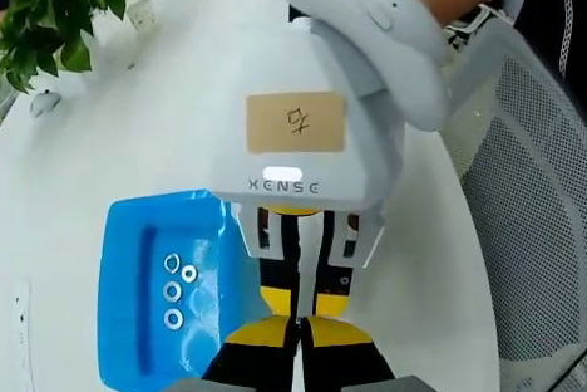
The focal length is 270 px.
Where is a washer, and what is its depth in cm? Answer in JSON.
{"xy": [172, 290], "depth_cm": 21.5}
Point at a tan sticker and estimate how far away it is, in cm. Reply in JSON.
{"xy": [284, 121], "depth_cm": 6.5}
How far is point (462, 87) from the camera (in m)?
0.263
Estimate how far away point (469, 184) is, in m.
0.295
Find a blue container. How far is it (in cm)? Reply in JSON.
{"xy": [144, 356], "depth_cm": 18.3}
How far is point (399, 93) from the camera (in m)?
0.061
